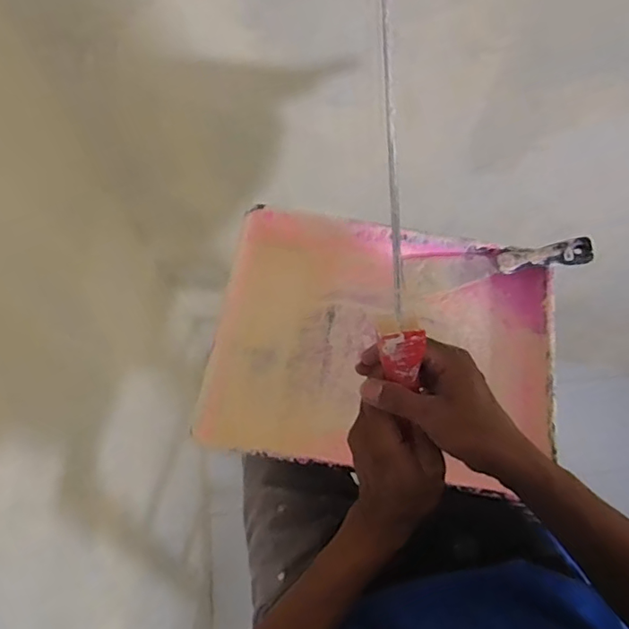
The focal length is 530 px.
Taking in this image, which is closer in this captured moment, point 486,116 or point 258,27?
point 258,27

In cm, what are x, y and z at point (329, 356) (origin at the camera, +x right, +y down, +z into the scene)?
(1.7, 4.7, 59.2)

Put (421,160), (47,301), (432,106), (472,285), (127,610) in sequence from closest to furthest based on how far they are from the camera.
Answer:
1. (472,285)
2. (47,301)
3. (432,106)
4. (421,160)
5. (127,610)

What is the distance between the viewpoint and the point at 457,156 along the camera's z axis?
1.104 metres

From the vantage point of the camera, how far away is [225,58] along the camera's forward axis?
3.110ft

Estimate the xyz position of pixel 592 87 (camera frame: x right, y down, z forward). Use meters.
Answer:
(0.502, -0.410, 0.956)

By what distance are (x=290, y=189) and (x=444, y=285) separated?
2.061 ft

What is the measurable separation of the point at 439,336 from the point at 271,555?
29.6cm

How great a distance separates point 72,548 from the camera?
39.34 inches

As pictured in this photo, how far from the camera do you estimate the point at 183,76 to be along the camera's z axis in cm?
98.6

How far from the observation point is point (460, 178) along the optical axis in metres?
1.147

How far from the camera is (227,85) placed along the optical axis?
1000 millimetres

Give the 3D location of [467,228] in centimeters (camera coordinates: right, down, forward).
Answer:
(35.8, -20.1, 124.3)

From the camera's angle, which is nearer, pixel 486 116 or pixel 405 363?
pixel 405 363

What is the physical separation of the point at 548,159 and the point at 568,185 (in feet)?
0.325

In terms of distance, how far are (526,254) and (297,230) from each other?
10.31 inches

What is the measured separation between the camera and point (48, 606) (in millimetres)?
883

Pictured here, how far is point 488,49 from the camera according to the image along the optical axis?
92.3 centimetres

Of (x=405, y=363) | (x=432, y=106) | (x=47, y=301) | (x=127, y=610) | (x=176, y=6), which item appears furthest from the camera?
(x=127, y=610)

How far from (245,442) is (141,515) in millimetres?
1019

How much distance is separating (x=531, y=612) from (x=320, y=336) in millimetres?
326

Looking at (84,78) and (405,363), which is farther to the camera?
(84,78)

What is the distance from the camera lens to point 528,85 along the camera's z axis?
97.1 cm
